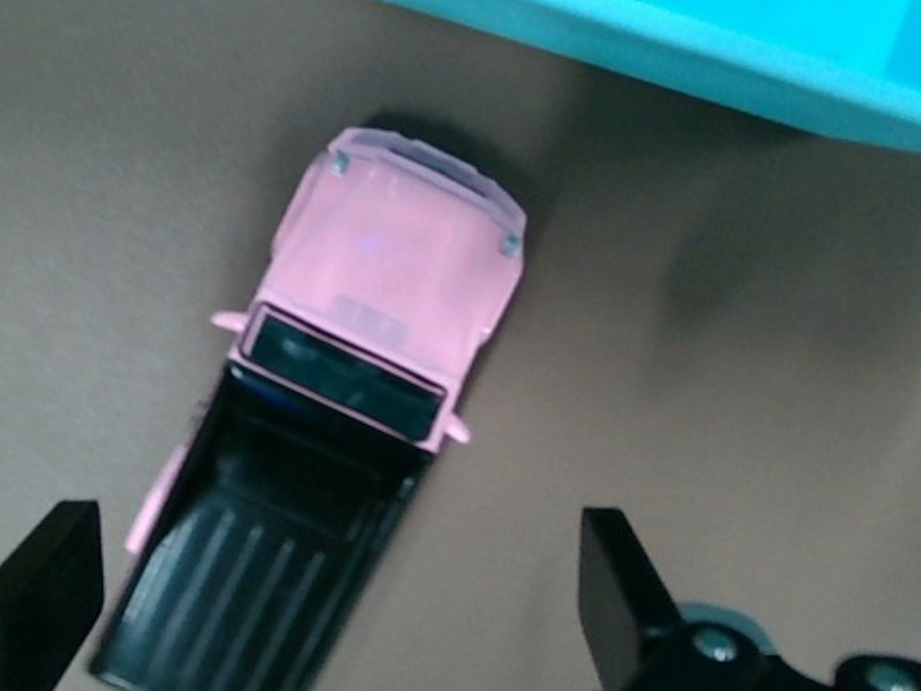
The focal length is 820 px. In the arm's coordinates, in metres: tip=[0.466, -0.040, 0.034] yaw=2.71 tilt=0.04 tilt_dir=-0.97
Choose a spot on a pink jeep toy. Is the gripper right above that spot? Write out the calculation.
Pink jeep toy: at (334, 445)
Going straight down, the gripper lands at: (347, 523)
Gap right in the picture ≈ -0.001 m
Gap up in the picture ≈ 0.017 m
Picture right, in the arm's axes = (cos(yaw), sin(yaw)) = (cos(2.71), sin(2.71)) = (-0.908, 0.418)
Picture up, in the arm's axes = (-sin(yaw), cos(yaw)) = (-0.418, -0.908)
Move = gap right × picture right + gap up × picture up = -0.001 × (-0.908, 0.418) + 0.017 × (-0.418, -0.908) = (-0.006, -0.016) m
Target = tip + move = (0.466, -0.040) + (-0.006, -0.016) = (0.460, -0.056) m
Distance to move = √((-0.006)² + (-0.016)²) = 0.017 m
Lined up (within 0.02 m)? 0.017 < 0.02, so yes
